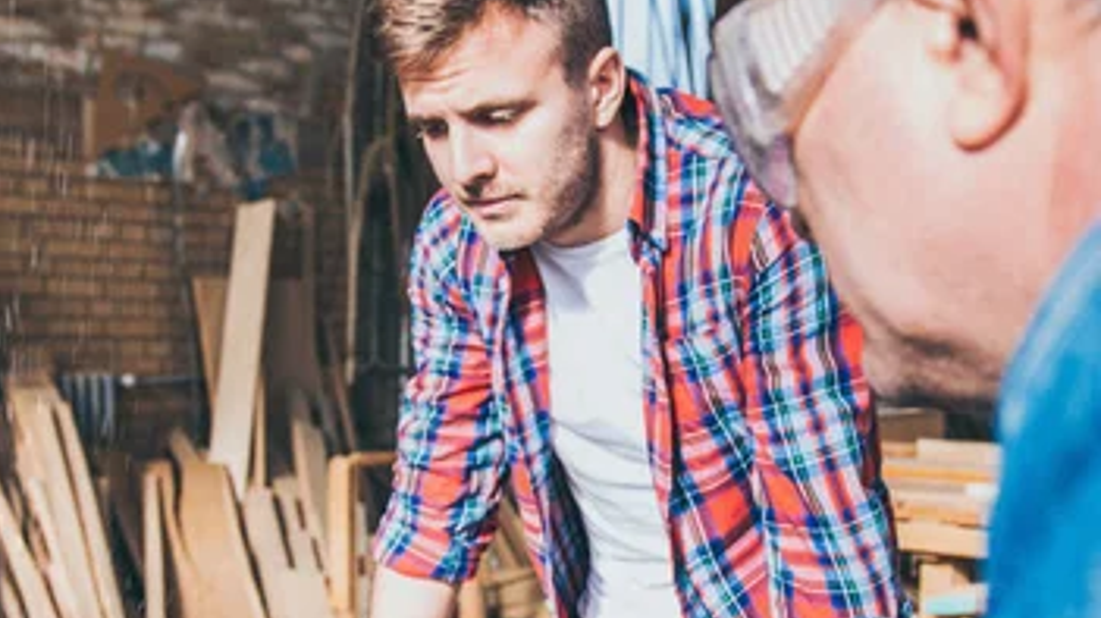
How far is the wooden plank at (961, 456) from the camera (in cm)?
534.4
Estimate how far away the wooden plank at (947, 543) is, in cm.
477.7
